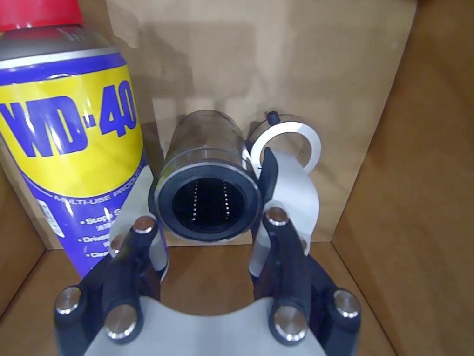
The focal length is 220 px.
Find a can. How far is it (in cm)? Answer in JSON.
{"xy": [56, 91], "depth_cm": 8.1}
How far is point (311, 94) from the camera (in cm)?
14.6
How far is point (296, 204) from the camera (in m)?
0.09
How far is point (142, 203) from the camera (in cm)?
9.9
